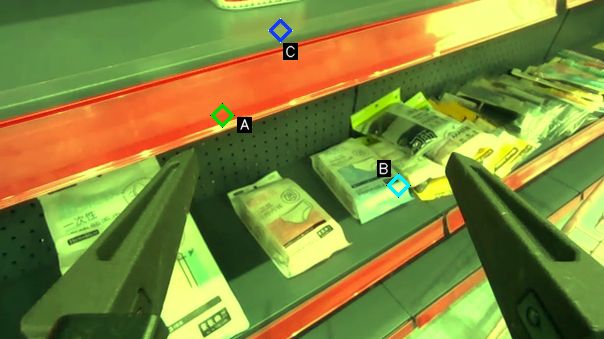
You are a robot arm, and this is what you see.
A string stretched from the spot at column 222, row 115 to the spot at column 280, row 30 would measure 75 mm.
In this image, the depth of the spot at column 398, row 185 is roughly 645 mm.
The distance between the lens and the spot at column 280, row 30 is 236 mm.
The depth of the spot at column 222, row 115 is 223 mm.
